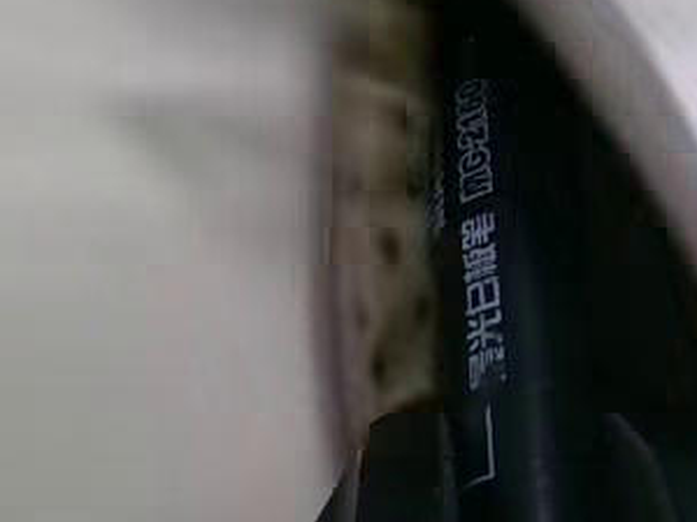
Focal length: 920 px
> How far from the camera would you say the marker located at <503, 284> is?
9.3cm
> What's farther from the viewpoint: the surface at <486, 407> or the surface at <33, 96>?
the surface at <33, 96>
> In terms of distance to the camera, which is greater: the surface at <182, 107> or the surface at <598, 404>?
the surface at <182, 107>
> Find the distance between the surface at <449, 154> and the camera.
10.6cm
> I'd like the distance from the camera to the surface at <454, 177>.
10.4cm
